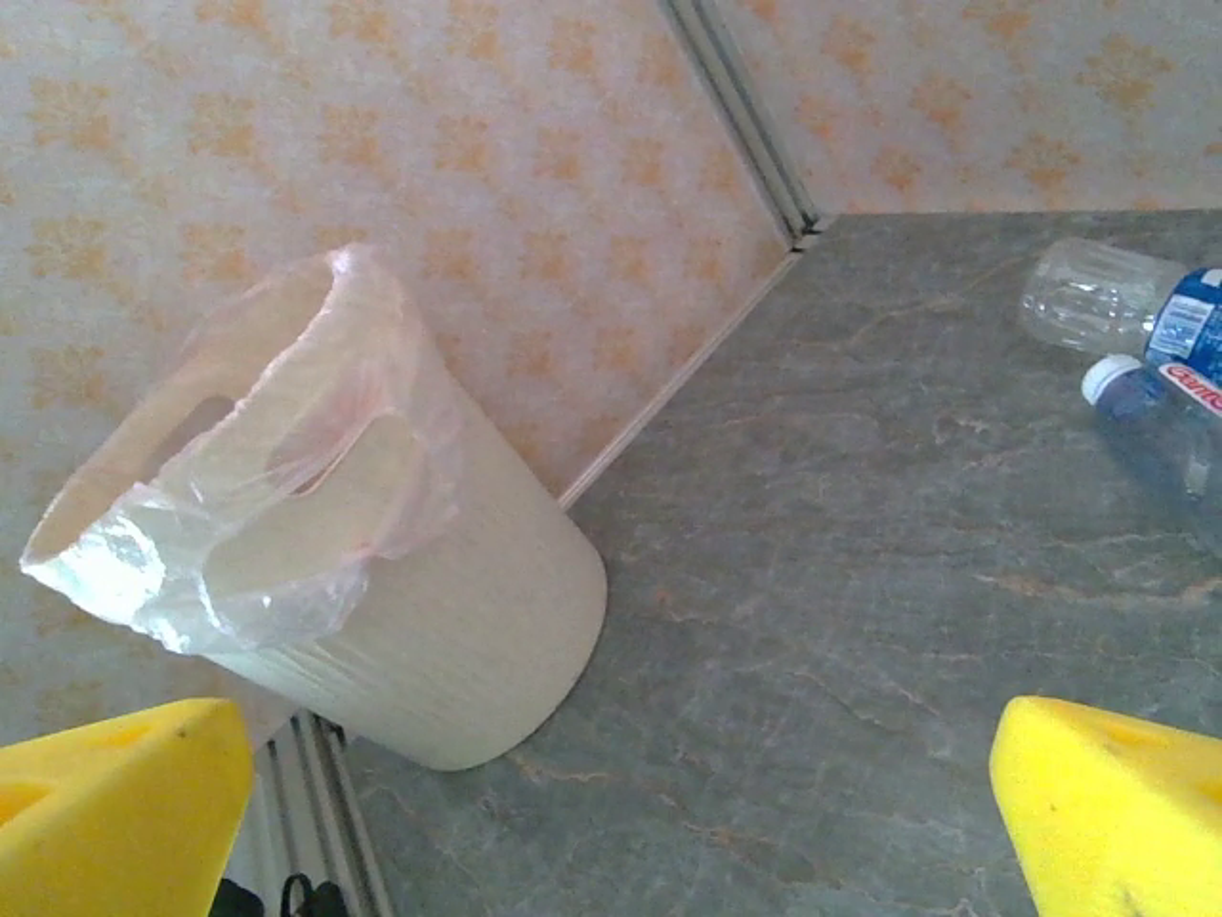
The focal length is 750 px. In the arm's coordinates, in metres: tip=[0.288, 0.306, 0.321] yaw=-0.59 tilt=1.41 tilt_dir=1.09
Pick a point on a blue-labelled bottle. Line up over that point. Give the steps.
Blue-labelled bottle: at (1156, 411)
Going straight down, the gripper lands: below the picture
Gap right in the picture ≈ 0.158 m
Gap up in the picture ≈ 0.250 m
Picture right, in the arm's axes = (cos(yaw), sin(yaw)) = (cos(-0.59), sin(-0.59)) = (0.831, -0.556)
Picture up, in the arm's axes = (-sin(yaw), cos(yaw)) = (0.556, 0.831)
Move = gap right * picture right + gap up * picture up = 0.158 * (0.831, -0.556) + 0.250 * (0.556, 0.831) = (0.270, 0.120) m
New position = tip + move = (0.288, 0.306) + (0.270, 0.120) = (0.558, 0.426) m
Length of the move = sqrt(0.270^2 + 0.120^2) = 0.295 m
Lined up before the move (within 0.02 m)? 0.295 >= 0.02, so no
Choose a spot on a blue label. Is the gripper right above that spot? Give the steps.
Blue label: at (1186, 335)
Going straight down, the gripper lands: below the picture
Gap right in the picture ≈ 0.192 m
Gap up in the picture ≈ 0.285 m
Picture right, in the arm's axes = (cos(yaw), sin(yaw)) = (cos(-0.59), sin(-0.59)) = (0.831, -0.556)
Picture up, in the arm's axes = (-sin(yaw), cos(yaw)) = (0.556, 0.831)
Move = gap right * picture right + gap up * picture up = 0.192 * (0.831, -0.556) + 0.285 * (0.556, 0.831) = (0.318, 0.130) m
New position = tip + move = (0.288, 0.306) + (0.318, 0.130) = (0.606, 0.436) m
Length of the move = sqrt(0.318^2 + 0.130^2) = 0.344 m
Lined up (within 0.02 m)? 0.344 >= 0.02, so no
